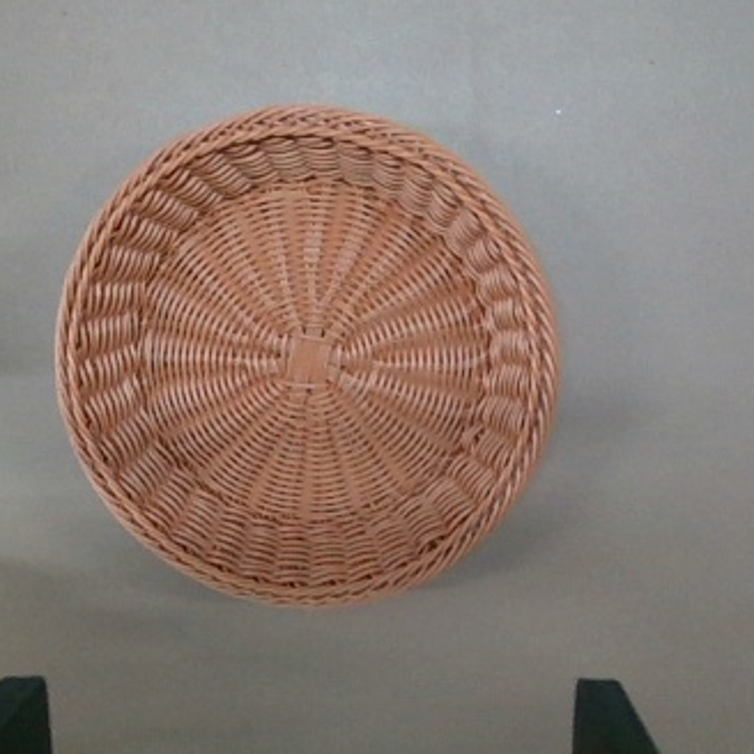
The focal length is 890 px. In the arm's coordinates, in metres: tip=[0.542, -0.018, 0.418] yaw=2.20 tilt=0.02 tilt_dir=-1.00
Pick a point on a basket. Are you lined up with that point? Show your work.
Basket: at (306, 355)
Where the gripper would land: (378, 384)
Error right in the picture ≈ -0.044 m
Error up in the picture ≈ 0.019 m
Picture right, in the arm's axes = (cos(yaw), sin(yaw)) = (cos(2.20), sin(2.20)) = (-0.589, 0.808)
Picture up, in the arm's axes = (-sin(yaw), cos(yaw)) = (-0.808, -0.589)
Move = error right × picture right + error up × picture up = -0.044 × (-0.589, 0.808) + 0.019 × (-0.808, -0.589) = (0.011, -0.047) m
New position = tip + move = (0.542, -0.018) + (0.011, -0.047) = (0.553, -0.065) m
Distance to move = √(0.011² + (-0.047)²) = 0.048 m
Lined up (within 0.02 m)? 0.048 ≥ 0.02, so no
